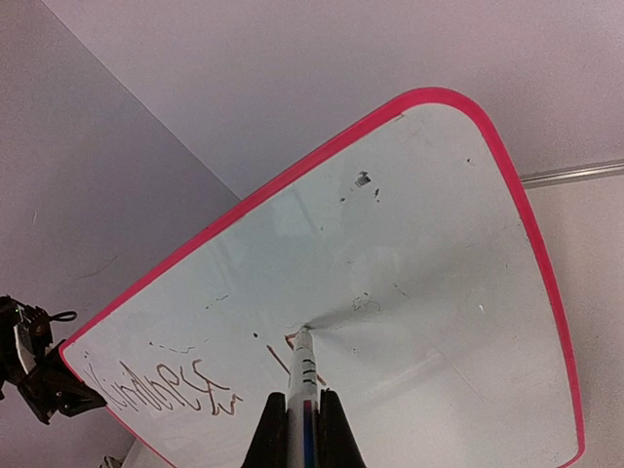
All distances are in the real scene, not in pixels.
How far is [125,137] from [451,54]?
70.6cm

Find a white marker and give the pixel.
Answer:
(300, 390)

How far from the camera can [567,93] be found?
0.31m

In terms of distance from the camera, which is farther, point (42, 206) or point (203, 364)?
point (42, 206)

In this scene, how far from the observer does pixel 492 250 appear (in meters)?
0.12

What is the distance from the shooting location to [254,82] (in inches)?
21.58

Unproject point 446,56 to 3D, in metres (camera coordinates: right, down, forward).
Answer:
(0.181, -0.229, 0.362)

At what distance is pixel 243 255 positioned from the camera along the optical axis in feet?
0.52

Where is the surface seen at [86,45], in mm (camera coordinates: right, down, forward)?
(-545, -475, 624)

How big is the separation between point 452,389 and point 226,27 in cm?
56.3

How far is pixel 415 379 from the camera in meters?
0.16

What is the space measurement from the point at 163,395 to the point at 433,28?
0.48 meters

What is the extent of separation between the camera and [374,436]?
7.58 inches

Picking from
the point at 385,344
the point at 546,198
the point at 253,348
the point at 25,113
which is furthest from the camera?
the point at 25,113

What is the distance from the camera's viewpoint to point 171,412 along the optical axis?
9.82 inches

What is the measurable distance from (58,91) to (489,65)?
33.41 inches

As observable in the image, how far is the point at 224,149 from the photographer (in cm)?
75.2

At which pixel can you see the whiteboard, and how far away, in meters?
[429,322], 0.147 meters

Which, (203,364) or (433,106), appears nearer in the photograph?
(433,106)
